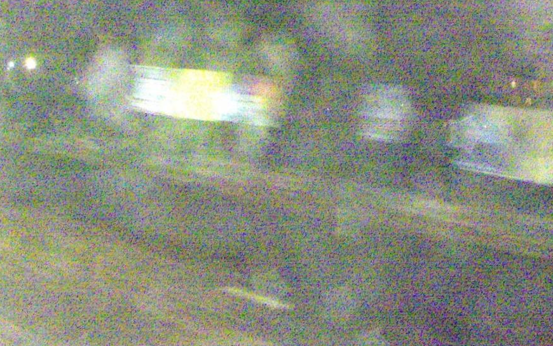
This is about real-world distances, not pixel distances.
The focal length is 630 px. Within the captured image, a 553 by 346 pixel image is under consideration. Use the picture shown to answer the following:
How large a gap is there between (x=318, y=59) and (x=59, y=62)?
5644 mm

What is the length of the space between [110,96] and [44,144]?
1.80 meters

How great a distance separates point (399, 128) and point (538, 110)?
1966mm

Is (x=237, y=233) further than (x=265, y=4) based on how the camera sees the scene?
No

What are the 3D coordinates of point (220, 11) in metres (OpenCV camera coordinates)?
(-0.95, -2.73, 11.03)

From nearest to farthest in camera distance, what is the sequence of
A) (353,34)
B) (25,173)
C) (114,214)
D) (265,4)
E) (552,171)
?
(353,34) → (552,171) → (114,214) → (25,173) → (265,4)

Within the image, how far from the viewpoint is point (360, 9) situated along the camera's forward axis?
10.2ft

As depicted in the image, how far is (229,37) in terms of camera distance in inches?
419

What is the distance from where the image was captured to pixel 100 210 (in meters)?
7.74

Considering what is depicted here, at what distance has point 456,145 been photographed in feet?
29.8

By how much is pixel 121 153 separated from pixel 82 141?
1381 mm

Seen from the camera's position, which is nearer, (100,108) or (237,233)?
(237,233)

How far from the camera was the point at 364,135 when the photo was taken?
3168mm

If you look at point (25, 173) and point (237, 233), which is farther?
point (25, 173)

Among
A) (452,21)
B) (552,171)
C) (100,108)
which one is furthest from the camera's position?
(100,108)

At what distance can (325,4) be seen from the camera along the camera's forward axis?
11.6 metres

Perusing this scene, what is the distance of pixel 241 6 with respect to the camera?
35.1ft

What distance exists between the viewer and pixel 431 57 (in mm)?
10187

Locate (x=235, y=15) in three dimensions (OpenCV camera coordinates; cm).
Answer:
(-70, -267, 1110)

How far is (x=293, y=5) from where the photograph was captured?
363 inches

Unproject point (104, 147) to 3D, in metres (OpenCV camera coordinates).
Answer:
(-3.29, -0.48, 12.69)

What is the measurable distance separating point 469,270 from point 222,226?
113 inches

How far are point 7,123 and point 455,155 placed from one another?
10.2m
